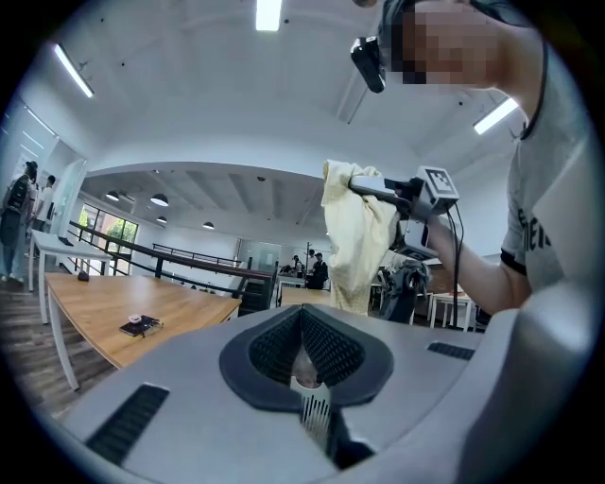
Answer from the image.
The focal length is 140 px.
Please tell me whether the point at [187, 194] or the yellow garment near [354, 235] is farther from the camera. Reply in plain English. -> Depth comparison of the point at [187, 194] and the yellow garment near [354, 235]: the farther is the point at [187, 194].
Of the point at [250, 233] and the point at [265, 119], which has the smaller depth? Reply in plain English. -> Of the two, the point at [250, 233] and the point at [265, 119], the one nearest the camera is the point at [265, 119].
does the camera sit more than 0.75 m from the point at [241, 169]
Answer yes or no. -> yes
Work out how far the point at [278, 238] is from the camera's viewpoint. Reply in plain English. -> The point at [278, 238] sits 5.07 m from the camera.
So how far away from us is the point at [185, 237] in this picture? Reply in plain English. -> From where the picture was taken, the point at [185, 237] is about 4.66 m away.
